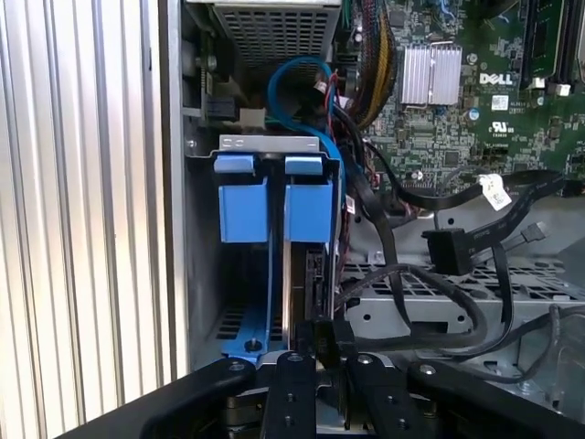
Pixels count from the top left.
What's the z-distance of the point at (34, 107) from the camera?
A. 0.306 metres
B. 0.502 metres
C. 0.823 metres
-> A
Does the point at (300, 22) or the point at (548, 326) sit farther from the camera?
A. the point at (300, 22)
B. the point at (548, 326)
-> B
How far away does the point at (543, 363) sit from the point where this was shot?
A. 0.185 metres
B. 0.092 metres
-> A
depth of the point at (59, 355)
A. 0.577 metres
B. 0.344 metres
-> B
